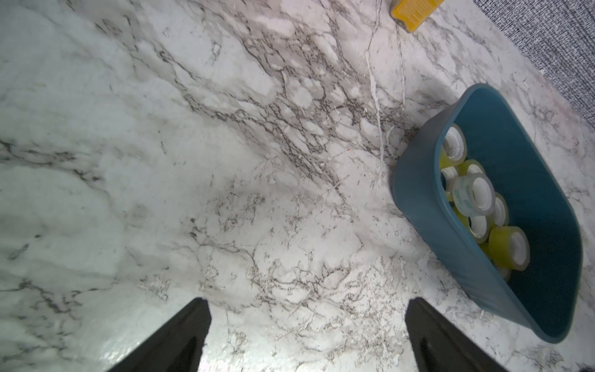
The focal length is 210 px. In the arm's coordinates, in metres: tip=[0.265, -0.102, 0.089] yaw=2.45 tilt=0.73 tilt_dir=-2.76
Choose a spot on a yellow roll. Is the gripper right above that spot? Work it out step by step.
Yellow roll: at (509, 243)
Where the gripper would land: (264, 271)
Offset right in the picture ≈ 0.278 m
Offset up in the picture ≈ 0.014 m
Picture right, in the arm's axes = (cos(yaw), sin(yaw)) = (cos(2.45), sin(2.45)) = (-0.770, 0.638)
Picture up, in the arm's axes = (-sin(yaw), cos(yaw)) = (-0.638, -0.770)
Move = offset right · picture right + offset up · picture up = 0.278 · (-0.770, 0.638) + 0.014 · (-0.638, -0.770) = (-0.223, 0.167) m
Target = tip + move = (0.265, -0.102) + (-0.223, 0.167) = (0.042, 0.065) m
Distance to move = √((-0.223)² + 0.167²) = 0.279 m
Lined up (within 0.02 m)? 0.279 ≥ 0.02, so no
